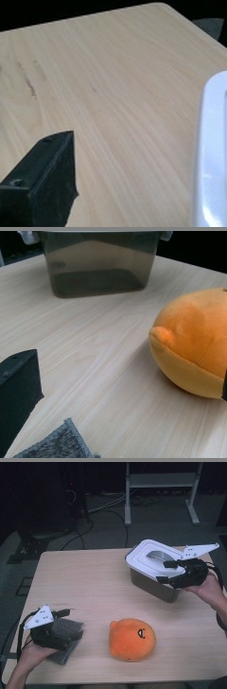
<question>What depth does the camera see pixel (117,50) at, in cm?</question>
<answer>52.4 centimetres</answer>
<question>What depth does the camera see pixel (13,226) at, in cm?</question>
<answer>6.9 centimetres</answer>
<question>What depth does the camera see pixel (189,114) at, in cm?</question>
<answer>40.5 centimetres</answer>
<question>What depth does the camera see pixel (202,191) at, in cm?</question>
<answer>16.5 centimetres</answer>
